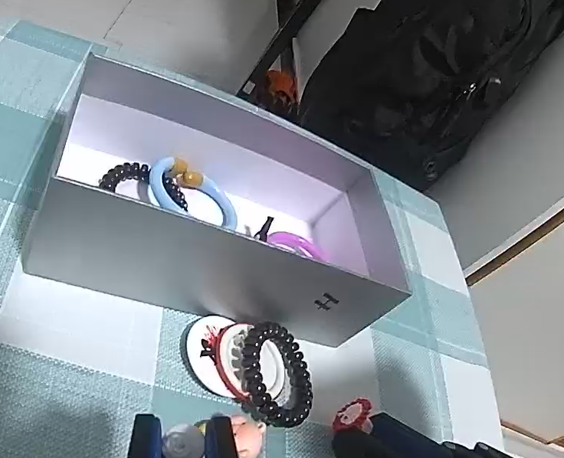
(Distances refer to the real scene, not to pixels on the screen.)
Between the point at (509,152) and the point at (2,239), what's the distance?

About 55.8 cm

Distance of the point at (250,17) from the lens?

About 172.5 cm

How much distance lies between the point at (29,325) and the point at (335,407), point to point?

About 16.4 cm

